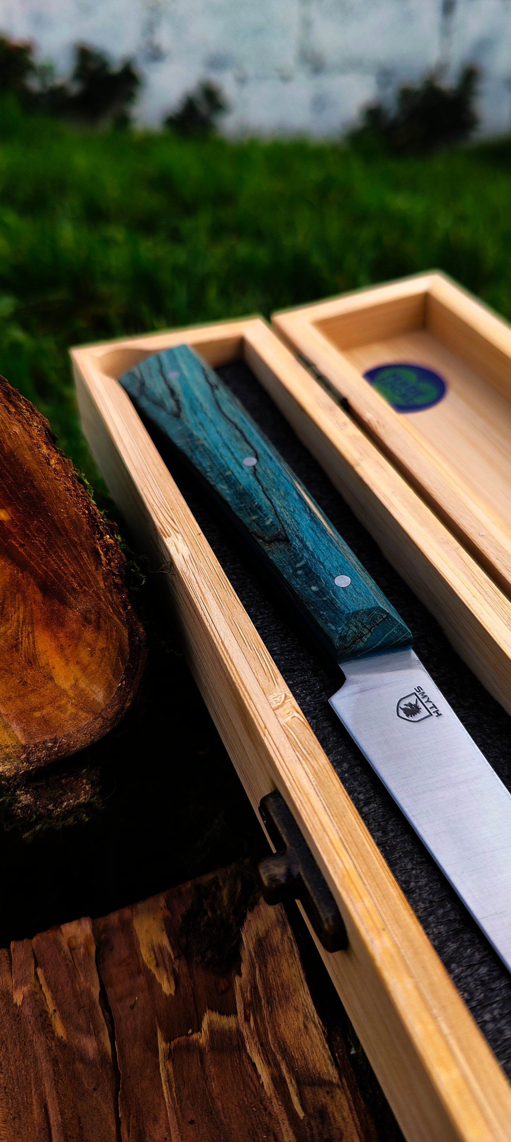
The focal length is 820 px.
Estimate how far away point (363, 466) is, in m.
0.264
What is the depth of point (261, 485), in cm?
25.2
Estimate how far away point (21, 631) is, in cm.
21.6
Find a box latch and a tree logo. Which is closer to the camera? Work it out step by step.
Box latch: pixel (298, 874), depth ≈ 19.0 cm
Tree logo: pixel (407, 385), depth ≈ 33.7 cm
Compare the depths: 19.0 < 33.7
Closer to the camera: box latch
